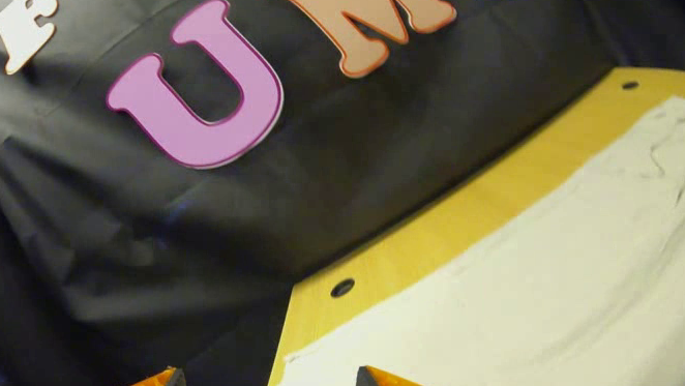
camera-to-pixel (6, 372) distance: 32.3 cm.
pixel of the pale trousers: Not visible.
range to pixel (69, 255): 60.6 cm.
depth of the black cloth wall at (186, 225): 69.0 cm.
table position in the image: (435, 230)
